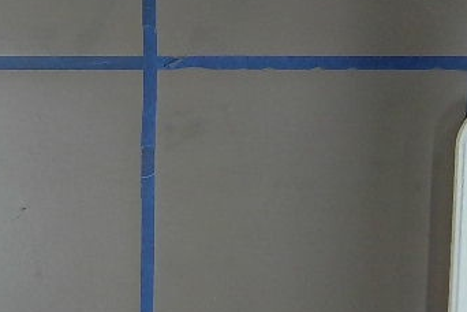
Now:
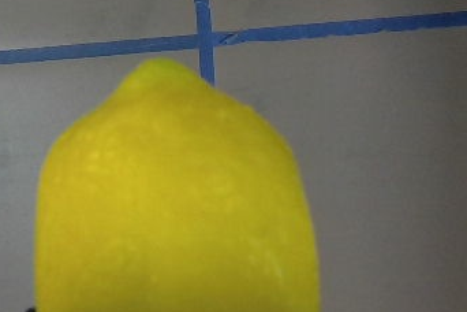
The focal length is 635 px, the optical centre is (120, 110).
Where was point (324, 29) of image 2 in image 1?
[262, 62]
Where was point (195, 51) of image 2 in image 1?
[140, 72]
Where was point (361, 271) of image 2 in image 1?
[283, 297]
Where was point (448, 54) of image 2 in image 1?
[375, 94]
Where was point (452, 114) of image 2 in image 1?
[376, 151]
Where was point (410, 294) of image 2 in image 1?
out of view
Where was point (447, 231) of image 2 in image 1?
[365, 263]
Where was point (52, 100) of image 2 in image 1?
out of view
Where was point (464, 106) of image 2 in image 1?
[388, 145]
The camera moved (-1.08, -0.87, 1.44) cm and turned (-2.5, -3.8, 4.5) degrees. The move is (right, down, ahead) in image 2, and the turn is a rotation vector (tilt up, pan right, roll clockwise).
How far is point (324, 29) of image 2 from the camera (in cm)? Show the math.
Same point in image 1: (262, 62)
Lens distortion: small
Corrected for the turn = (262, 62) rotated by (2.5, 3.8, -4.5) degrees = (302, 20)
Disparity in x = 302 − 324 = -22 px
Pixels from centre = 302 − 120 = 182 px
Depth = (focal length × move right − pixels from centre × move ahead) ÷ disparity = (635 × (-1.08) − 182 × 1.44) ÷ (-22) = (-685.8 − 262.08) ÷ (-22) = -947.88 ÷ (-22) = 43.1 cm
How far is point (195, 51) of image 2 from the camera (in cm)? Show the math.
Same point in image 1: (140, 72)
Lens distortion: small
Corrected for the turn = (140, 72) rotated by (2.5, 3.8, -4.5) degrees = (178, 41)
Disparity in x = 178 − 195 = -17 px
Pixels from centre = 178 − 120 = 58 px
Depth = (focal length × move right − pixels from centre × move ahead) ÷ disparity = (635 × (-1.08) − 58 × 1.44) ÷ (-17) = (-685.8 − 83.52) ÷ (-17) = -769.32 ÷ (-17) = 45.3 cm
